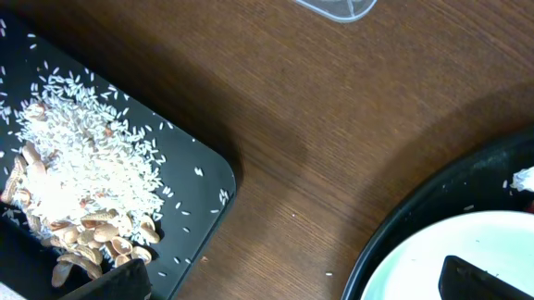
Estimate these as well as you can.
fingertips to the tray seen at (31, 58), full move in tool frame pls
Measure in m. Left: 0.217 m, up: 0.045 m, forward: 0.187 m.
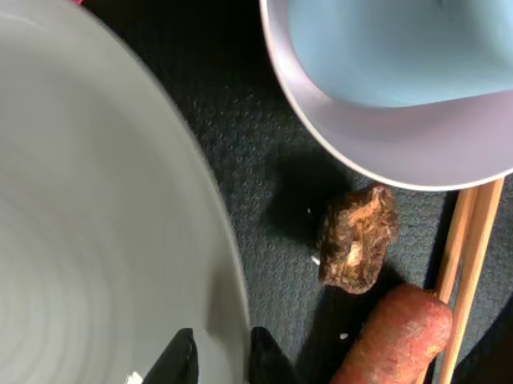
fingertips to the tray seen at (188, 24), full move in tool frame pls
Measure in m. Left: 0.013 m, up: 0.067 m, forward: 0.094 m.
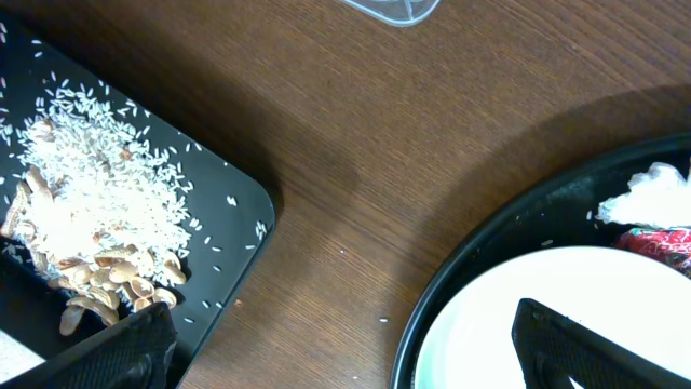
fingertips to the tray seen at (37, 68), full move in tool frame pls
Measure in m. Left: 0.217 m, up: 0.045 m, forward: 0.187 m.
